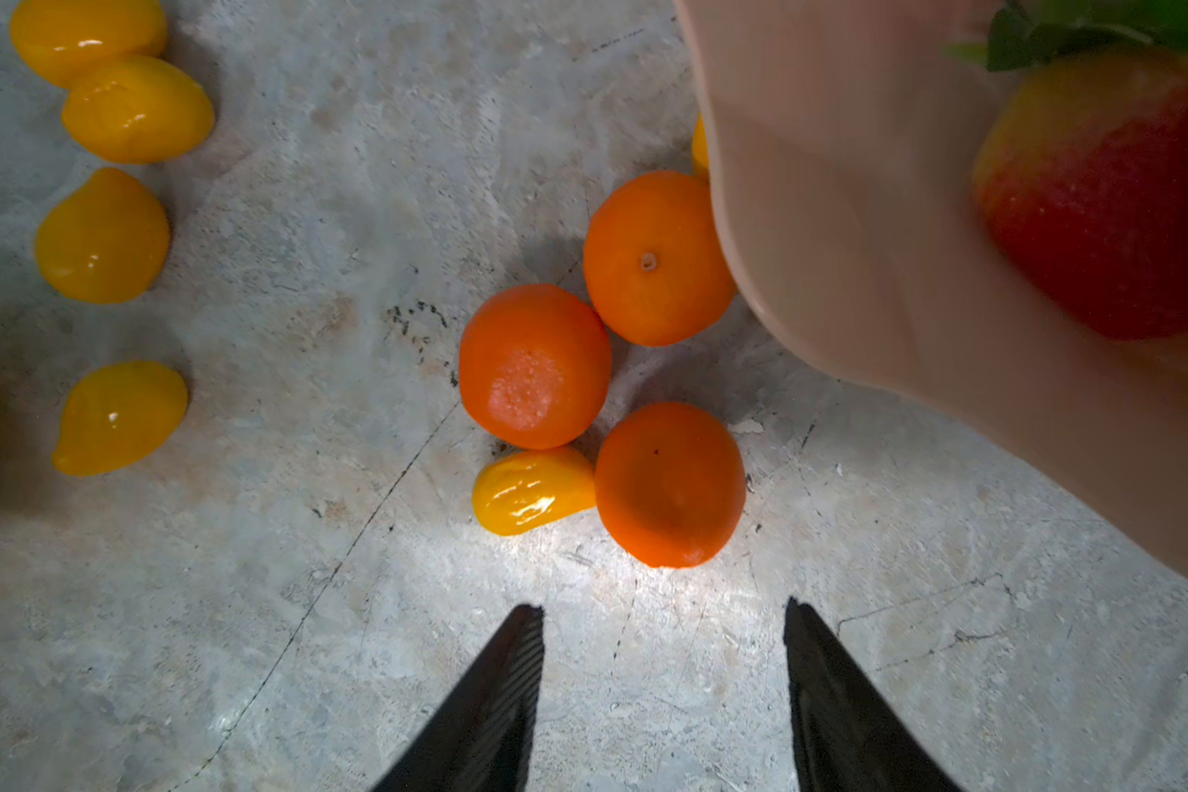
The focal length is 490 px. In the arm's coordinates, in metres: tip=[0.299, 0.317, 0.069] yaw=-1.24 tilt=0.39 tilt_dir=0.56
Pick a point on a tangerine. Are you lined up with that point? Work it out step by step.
Tangerine: at (536, 345)
Going straight down, the gripper lands at: (664, 551)
Offset right in the picture ≈ -0.032 m
Offset up in the picture ≈ 0.050 m
Picture right, in the arm's axes = (cos(yaw), sin(yaw)) = (cos(-1.24), sin(-1.24)) = (0.325, -0.946)
Picture up, in the arm's axes = (-sin(yaw), cos(yaw)) = (0.946, 0.325)
Move = offset right * picture right + offset up * picture up = -0.032 * (0.325, -0.946) + 0.050 * (0.946, 0.325) = (0.037, 0.047) m
Target = tip + move = (0.299, 0.317) + (0.037, 0.047) = (0.336, 0.364) m
Length of the move = sqrt(0.037^2 + 0.047^2) = 0.060 m
Lined up (within 0.02 m)? 0.060 >= 0.02, so no
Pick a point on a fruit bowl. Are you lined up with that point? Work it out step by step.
Fruit bowl: at (848, 117)
Going straight down, the gripper lands at: (664, 551)
Offset right in the picture ≈ 0.045 m
Offset up in the picture ≈ 0.102 m
Picture right, in the arm's axes = (cos(yaw), sin(yaw)) = (cos(-1.24), sin(-1.24)) = (0.325, -0.946)
Picture up, in the arm's axes = (-sin(yaw), cos(yaw)) = (0.946, 0.325)
Move = offset right * picture right + offset up * picture up = 0.045 * (0.325, -0.946) + 0.102 * (0.946, 0.325) = (0.111, -0.009) m
Target = tip + move = (0.299, 0.317) + (0.111, -0.009) = (0.410, 0.308) m
Length of the move = sqrt(0.111^2 + (-0.009)^2) = 0.111 m
Lined up (within 0.02 m)? 0.111 >= 0.02, so no
